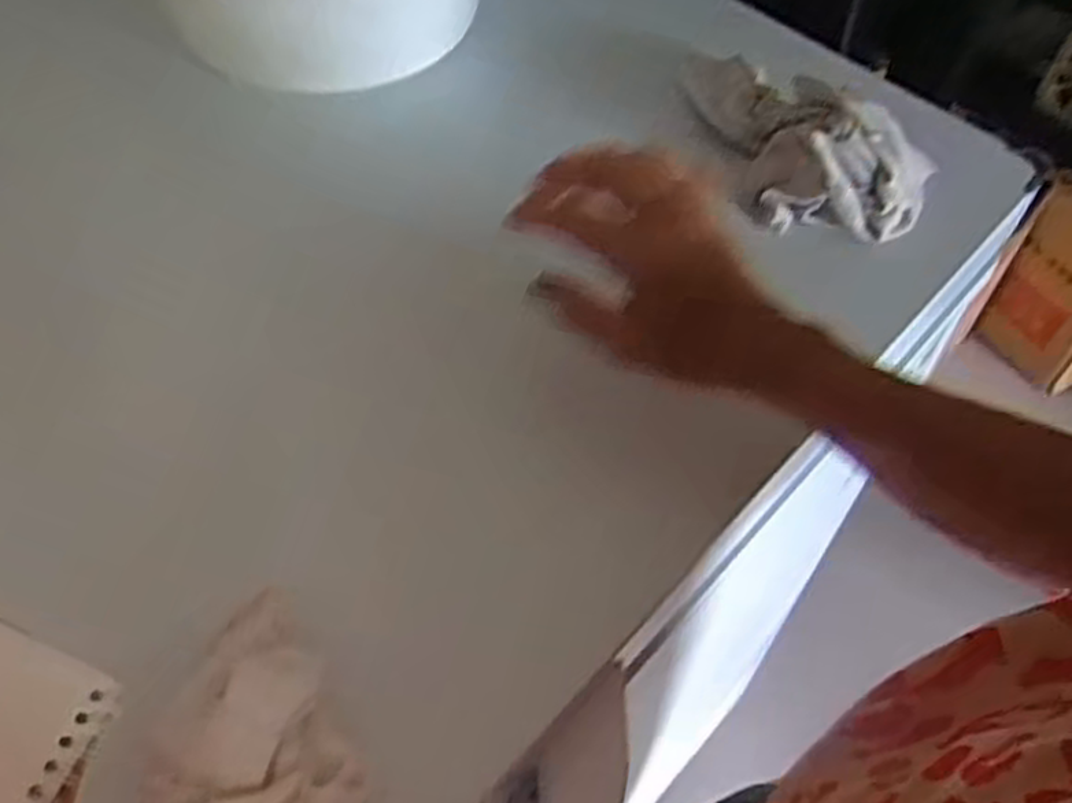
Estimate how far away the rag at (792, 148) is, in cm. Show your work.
Opposite edges: (680, 88), (934, 170)
Actual size ≈ 15.4 cm
Size in the image = √((934 − 680)² + (170 − 88)²) = 267 px
Focal length ≈ 1070 px
Distance = focal length × actual size / size in the image = 1070 × 15.4 / 267 = 61.7 cm
